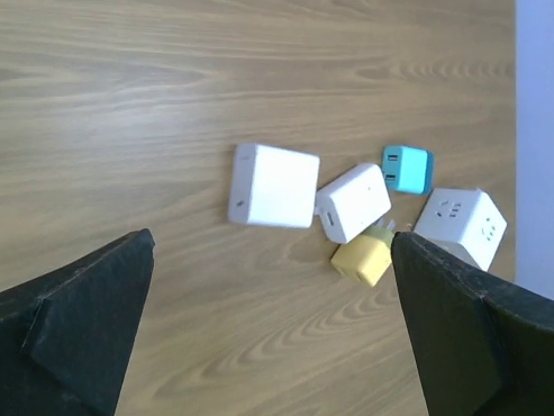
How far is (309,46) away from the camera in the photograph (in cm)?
34.6

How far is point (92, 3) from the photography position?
253mm

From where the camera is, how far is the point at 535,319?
0.074 metres

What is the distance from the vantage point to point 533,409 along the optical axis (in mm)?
68

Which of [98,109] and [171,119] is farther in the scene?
[171,119]

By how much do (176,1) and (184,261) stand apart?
0.171 metres

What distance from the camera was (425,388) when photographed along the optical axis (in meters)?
0.122

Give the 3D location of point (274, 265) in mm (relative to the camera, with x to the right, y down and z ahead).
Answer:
(-1, 45, 346)

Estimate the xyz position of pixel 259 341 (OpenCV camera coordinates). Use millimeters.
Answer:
(-14, 103, 345)

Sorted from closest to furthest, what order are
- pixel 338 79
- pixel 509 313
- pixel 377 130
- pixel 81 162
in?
pixel 509 313, pixel 81 162, pixel 338 79, pixel 377 130

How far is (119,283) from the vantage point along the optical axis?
0.126 meters

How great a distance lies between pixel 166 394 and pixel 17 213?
6.05 inches

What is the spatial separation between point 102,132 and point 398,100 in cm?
27.1

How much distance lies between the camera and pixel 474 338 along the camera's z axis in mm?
88

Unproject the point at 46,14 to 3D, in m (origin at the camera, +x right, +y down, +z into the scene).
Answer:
(-0.127, -0.107, 0.240)

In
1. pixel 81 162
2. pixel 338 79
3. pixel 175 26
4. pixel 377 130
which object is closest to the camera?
pixel 81 162

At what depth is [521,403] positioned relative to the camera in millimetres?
71

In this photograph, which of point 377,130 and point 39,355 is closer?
point 39,355

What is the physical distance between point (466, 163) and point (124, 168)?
376mm

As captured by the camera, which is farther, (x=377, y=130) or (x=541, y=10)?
(x=541, y=10)

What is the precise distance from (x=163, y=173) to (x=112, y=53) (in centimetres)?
7.9

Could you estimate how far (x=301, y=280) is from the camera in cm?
36.4

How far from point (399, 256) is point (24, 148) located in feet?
0.682
